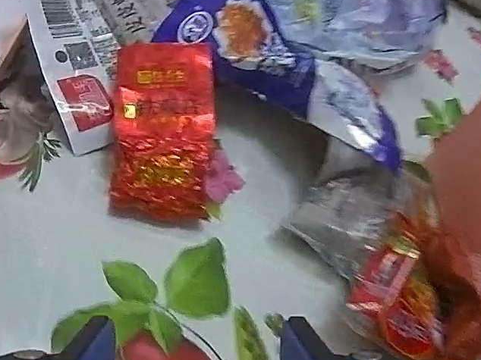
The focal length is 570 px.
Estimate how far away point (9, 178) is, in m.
0.28
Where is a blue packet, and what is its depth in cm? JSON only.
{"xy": [223, 14], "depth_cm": 35.1}
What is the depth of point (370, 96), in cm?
38.3
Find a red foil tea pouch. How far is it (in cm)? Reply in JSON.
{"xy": [164, 120], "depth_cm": 31.2}
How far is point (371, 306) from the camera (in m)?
0.29
